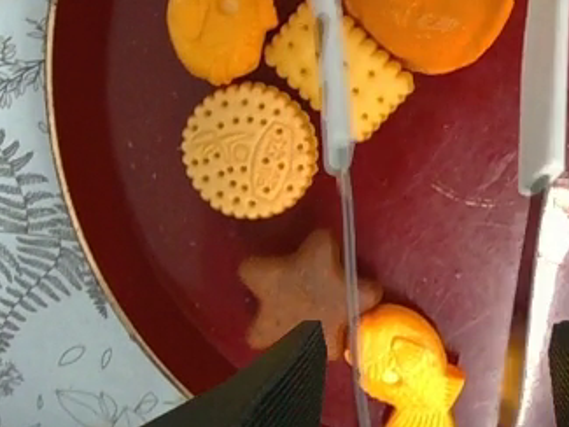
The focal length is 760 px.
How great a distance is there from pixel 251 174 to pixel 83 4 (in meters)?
0.08

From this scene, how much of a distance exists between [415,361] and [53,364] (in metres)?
0.14

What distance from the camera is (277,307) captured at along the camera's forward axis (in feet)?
0.91

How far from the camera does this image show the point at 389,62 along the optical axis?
0.26m

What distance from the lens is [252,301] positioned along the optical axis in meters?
0.30

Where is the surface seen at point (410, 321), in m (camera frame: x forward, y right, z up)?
(0.277, 0.047, -0.040)

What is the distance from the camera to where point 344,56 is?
263mm

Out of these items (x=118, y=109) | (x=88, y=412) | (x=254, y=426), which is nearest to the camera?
(x=254, y=426)

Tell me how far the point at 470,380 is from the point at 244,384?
202mm

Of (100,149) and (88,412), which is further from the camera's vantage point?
(88,412)

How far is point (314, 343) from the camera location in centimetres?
13.0

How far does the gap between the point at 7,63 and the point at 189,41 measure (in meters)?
0.08

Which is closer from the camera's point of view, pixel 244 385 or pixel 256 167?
pixel 244 385

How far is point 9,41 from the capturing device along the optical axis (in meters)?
0.30

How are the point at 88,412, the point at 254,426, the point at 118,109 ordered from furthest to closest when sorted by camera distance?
the point at 88,412
the point at 118,109
the point at 254,426

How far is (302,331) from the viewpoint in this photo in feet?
0.46

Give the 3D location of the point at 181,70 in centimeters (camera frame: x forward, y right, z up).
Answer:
(28.6, -3.5, 5.1)

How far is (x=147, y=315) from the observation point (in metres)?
0.29

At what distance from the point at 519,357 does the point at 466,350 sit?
22mm

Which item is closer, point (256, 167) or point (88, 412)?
point (256, 167)

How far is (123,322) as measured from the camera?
0.28m

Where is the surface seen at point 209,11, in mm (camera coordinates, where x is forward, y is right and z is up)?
(262, -23, 67)

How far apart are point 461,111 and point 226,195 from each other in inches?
3.56
